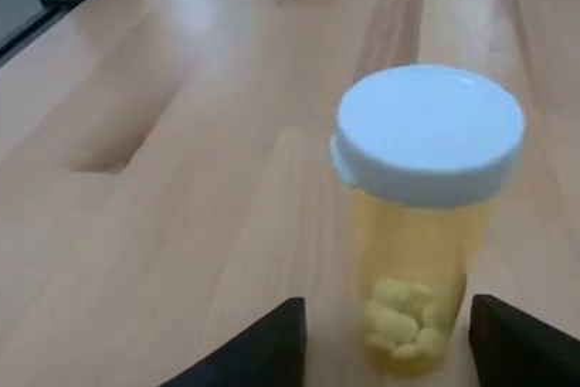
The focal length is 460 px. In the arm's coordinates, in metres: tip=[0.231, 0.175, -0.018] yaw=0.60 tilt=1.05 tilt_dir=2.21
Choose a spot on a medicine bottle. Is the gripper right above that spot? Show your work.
Medicine bottle: at (427, 221)
Spot straight below the gripper: (388, 313)
Error right in the image: about 0.004 m
Error up in the image: about -0.015 m, after correcting for the viewing angle (in raw pixels, the point is above the landing spot)
Image right, in the arm's axes = (cos(yaw), sin(yaw)) = (cos(0.60), sin(0.60)) = (0.825, 0.565)
Image up, in the arm's axes = (-sin(yaw), cos(yaw)) = (-0.565, 0.825)
Move = error right * image right + error up * image up = 0.004 * (0.825, 0.565) + (-0.015) * (-0.565, 0.825) = (0.012, -0.010) m
Goal = tip + move = (0.231, 0.175) + (0.012, -0.010) = (0.243, 0.165) m
Length of the move = sqrt(0.012^2 + (-0.010)^2) = 0.016 m
Lined up (within 0.02 m)? 0.016 < 0.02, so yes
